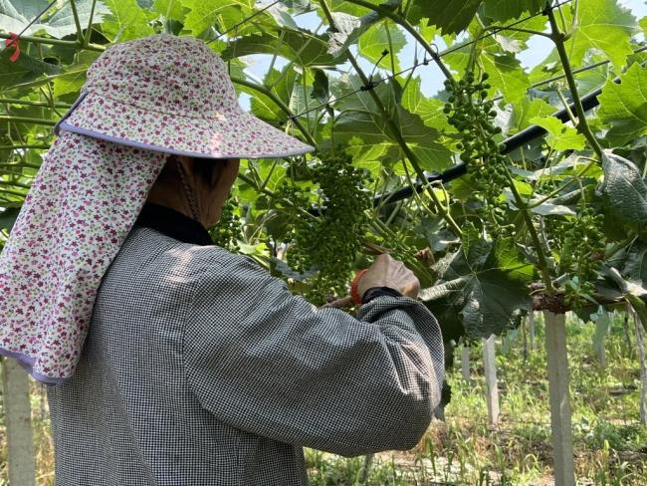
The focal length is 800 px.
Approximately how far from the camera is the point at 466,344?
214cm

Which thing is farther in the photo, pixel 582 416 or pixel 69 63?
pixel 582 416

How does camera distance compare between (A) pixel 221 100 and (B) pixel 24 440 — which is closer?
(A) pixel 221 100

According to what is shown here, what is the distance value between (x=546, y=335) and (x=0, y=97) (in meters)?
2.05

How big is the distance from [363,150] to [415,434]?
40.7 inches

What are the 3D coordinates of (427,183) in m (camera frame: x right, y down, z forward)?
(0.24, -0.14, 1.83)

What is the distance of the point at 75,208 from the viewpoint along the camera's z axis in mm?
1148

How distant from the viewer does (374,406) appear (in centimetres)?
112

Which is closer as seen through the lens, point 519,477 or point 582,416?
point 519,477

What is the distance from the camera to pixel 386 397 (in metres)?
1.12

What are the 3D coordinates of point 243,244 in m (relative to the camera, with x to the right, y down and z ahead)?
(-0.25, 0.00, 2.48)

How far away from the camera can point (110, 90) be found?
124 centimetres

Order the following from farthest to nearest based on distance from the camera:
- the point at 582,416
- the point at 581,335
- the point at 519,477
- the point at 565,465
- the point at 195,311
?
1. the point at 581,335
2. the point at 582,416
3. the point at 519,477
4. the point at 565,465
5. the point at 195,311

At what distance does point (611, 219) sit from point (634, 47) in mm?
531

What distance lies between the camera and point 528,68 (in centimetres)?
233

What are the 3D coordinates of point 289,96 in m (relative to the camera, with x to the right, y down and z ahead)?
(-0.09, -0.40, 2.15)

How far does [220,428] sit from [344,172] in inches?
31.2

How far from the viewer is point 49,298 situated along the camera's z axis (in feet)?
3.87

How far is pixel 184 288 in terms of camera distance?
43.3 inches

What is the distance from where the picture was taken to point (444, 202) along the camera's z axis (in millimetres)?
2340

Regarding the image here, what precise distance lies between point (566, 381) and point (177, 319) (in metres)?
2.13

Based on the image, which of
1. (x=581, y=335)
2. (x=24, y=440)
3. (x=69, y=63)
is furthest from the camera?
(x=581, y=335)

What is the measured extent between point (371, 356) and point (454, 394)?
6.40m
